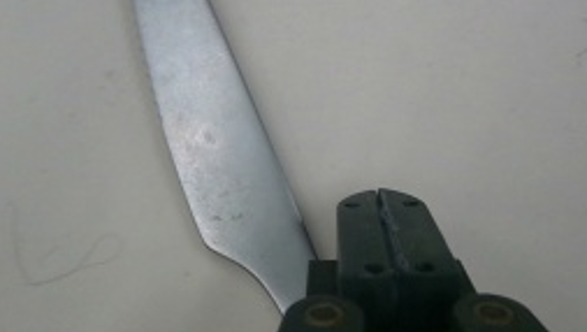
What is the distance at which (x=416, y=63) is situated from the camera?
12.2 centimetres

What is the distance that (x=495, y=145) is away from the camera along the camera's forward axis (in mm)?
118

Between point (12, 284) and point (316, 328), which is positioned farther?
point (12, 284)

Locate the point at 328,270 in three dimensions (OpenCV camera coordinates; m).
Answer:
(0.006, 0.017, 0.083)

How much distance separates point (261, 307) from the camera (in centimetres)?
10.8

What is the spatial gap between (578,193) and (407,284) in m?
0.069

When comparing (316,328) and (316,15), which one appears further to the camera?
(316,15)

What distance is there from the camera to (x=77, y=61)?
0.118 metres

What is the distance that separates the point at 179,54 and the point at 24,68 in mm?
34

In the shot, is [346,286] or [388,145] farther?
[388,145]

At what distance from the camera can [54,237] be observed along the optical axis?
10.9 cm

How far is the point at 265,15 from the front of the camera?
123mm

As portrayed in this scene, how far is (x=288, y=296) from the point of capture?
0.108 meters

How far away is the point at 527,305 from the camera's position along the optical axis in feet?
0.363

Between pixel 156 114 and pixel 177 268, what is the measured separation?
1.36 inches

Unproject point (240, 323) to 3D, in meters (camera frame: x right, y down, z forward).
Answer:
(-0.011, 0.034, 0.107)

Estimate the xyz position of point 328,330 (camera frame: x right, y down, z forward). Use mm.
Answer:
(5, 22, 65)

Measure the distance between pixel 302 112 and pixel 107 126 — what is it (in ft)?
0.142

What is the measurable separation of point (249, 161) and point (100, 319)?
45 mm

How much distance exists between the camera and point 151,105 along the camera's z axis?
0.117 metres

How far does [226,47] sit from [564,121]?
0.084 meters
